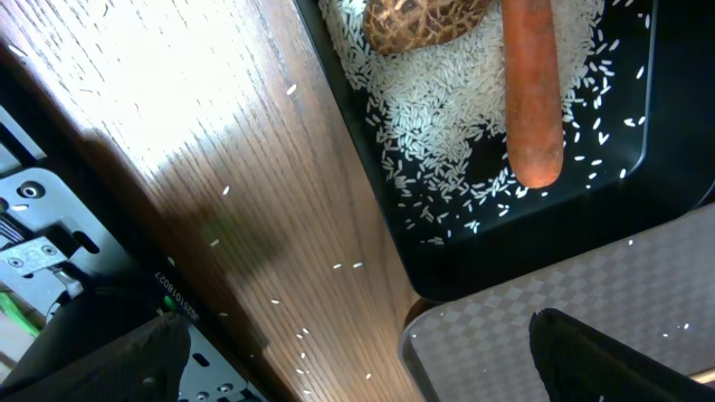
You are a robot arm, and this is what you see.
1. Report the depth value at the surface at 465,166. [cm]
22.5 cm
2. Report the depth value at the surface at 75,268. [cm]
19.3 cm
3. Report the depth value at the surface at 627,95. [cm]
21.5 cm
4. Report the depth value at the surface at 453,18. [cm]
15.9 cm
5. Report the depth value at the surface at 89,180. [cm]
19.0 cm
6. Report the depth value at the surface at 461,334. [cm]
30.9 cm
